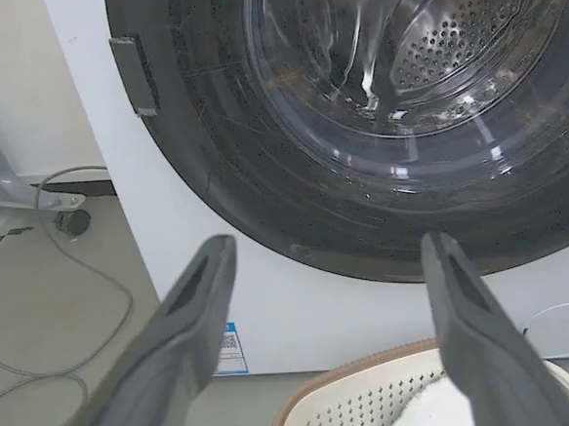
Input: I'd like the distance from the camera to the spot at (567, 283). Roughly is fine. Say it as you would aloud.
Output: Fifty-two centimetres
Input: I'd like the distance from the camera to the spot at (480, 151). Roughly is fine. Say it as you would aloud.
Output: Forty-six centimetres
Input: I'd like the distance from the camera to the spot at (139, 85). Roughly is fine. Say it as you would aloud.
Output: Thirty-eight centimetres
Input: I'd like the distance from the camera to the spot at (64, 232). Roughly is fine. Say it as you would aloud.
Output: One hundred eight centimetres
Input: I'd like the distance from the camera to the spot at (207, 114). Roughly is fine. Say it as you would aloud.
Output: Forty-one centimetres
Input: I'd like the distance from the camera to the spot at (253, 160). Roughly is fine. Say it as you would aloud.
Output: Forty-three centimetres
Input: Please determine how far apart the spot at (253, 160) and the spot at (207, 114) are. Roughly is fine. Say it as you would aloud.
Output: Six centimetres
